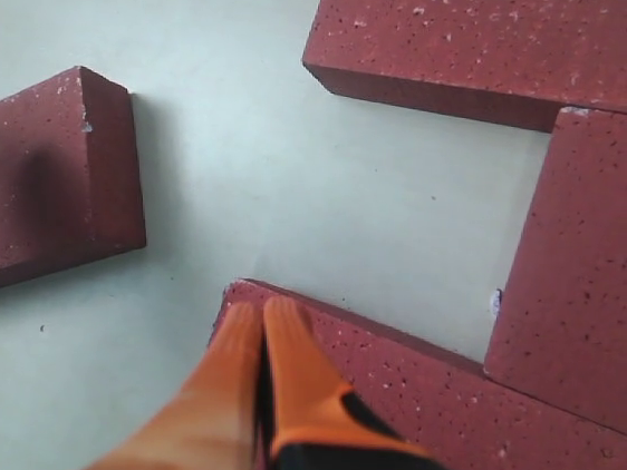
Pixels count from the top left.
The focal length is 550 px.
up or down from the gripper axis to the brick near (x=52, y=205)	down
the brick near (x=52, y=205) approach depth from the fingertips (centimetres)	21.7
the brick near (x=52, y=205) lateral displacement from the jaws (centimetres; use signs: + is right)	-13.0
